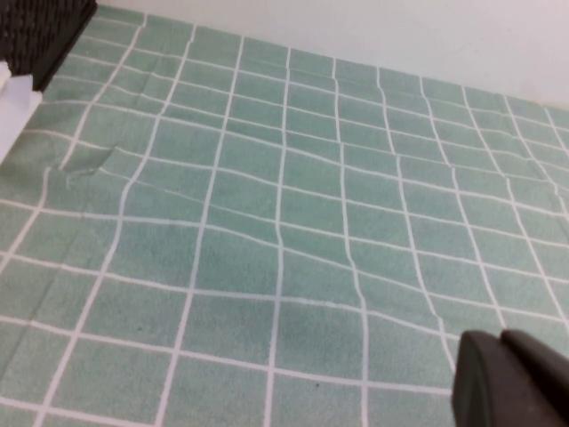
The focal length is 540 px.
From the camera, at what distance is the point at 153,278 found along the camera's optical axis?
29.8cm

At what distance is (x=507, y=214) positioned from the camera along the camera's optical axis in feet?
1.44

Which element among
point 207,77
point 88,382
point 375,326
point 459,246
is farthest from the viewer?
point 207,77

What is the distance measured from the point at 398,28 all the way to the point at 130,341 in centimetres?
43.8

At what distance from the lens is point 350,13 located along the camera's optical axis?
1.806 feet

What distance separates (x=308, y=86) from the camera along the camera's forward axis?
52.2 centimetres

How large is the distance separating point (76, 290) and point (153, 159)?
126mm

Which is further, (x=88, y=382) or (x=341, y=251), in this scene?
(x=341, y=251)

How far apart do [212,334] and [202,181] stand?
127mm

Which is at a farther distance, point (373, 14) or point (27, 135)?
point (373, 14)

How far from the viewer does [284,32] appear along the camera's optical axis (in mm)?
563

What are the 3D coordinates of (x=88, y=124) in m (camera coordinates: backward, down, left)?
(-0.386, -0.068, 0.135)

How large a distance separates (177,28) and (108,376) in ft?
1.29

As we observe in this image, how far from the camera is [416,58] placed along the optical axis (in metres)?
0.58

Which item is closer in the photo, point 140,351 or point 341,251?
point 140,351

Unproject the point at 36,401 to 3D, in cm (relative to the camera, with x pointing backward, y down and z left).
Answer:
(-23.4, 7.9, 10.4)

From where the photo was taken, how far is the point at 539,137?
559 mm

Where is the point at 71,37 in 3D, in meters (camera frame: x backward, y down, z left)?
(-0.467, -0.157, 0.177)

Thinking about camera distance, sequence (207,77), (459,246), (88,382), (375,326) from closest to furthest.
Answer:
(88,382) < (375,326) < (459,246) < (207,77)

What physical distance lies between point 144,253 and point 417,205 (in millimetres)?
218

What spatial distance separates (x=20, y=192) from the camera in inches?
12.66

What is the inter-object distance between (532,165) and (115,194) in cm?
38.6

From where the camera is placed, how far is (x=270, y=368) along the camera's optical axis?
0.28 m
